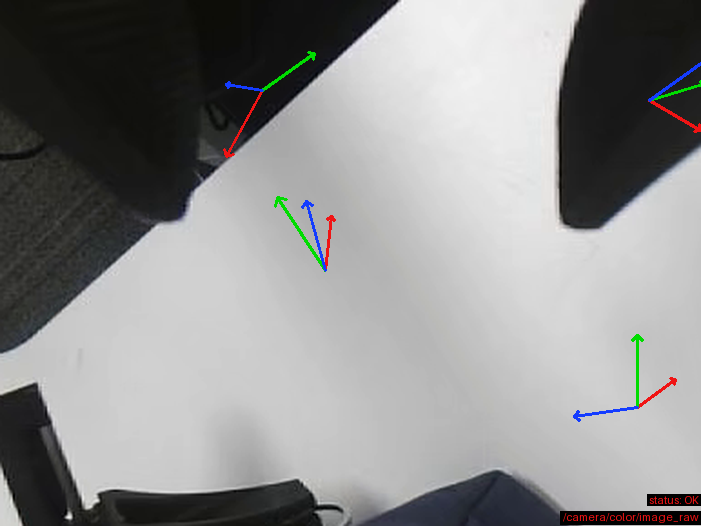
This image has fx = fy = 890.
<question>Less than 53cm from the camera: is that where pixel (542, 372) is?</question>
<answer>yes</answer>
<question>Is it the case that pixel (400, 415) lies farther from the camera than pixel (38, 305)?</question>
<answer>no</answer>
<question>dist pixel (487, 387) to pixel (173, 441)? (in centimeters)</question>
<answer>14.2cm</answer>
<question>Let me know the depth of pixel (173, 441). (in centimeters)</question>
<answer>39.0cm</answer>
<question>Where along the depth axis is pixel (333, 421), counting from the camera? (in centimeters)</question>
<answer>36.6cm</answer>
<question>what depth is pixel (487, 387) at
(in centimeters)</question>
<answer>34.6cm</answer>
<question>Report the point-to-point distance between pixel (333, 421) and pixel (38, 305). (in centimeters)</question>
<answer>116.4cm</answer>
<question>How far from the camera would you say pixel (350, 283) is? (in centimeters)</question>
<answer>36.4cm</answer>
